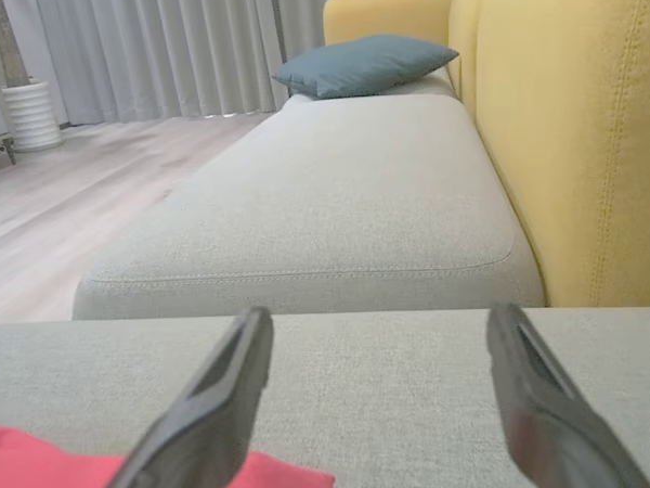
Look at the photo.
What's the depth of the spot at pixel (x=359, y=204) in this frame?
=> 67.9 cm
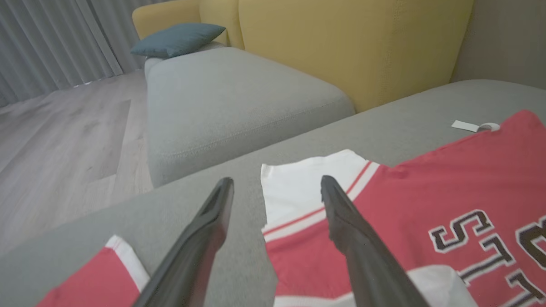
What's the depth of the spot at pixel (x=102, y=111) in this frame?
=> 182.8 cm
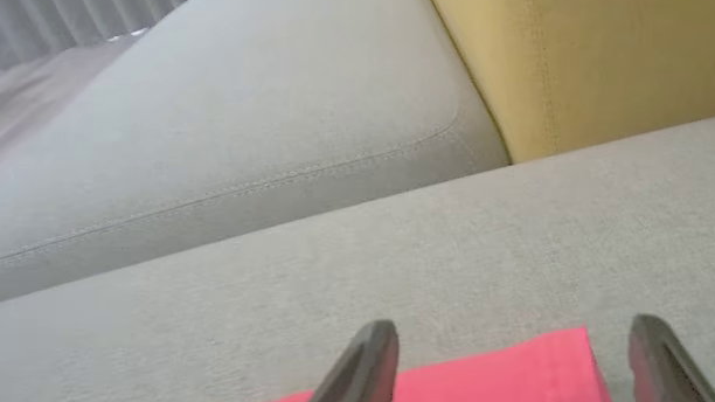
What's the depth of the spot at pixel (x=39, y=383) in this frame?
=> 29.5 cm
